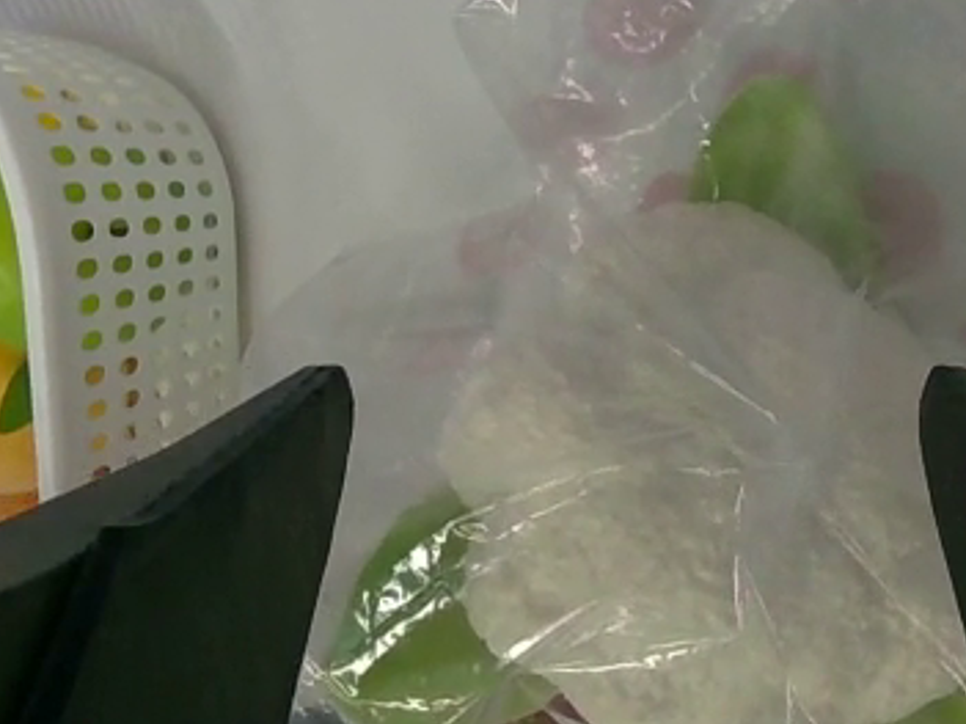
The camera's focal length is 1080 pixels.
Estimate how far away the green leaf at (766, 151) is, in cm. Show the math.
Physical size: about 3.9 cm
Opposite edges: (714, 124), (863, 201)
Apparent size = sqrt((863 - 714)^2 + (201 - 124)^2) = 168 px
Depth = focal length * physical size / apparent size = 1080 * 3.9 / 168 = 25.1 cm
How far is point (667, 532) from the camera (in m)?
0.193
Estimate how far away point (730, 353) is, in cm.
20.2
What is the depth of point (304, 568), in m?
0.126
